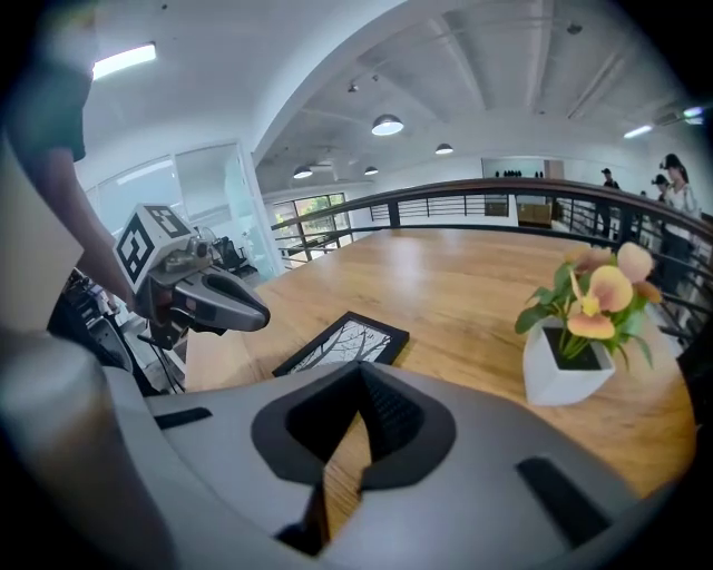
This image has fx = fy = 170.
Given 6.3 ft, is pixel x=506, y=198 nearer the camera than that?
No

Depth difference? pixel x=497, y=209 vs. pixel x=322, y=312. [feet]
12 ft

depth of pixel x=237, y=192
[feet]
7 ft

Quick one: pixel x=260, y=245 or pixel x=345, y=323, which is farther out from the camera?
Pixel x=260, y=245

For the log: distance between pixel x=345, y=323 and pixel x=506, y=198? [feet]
20 ft

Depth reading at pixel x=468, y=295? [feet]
1 ft

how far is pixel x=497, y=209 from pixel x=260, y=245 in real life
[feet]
20 ft

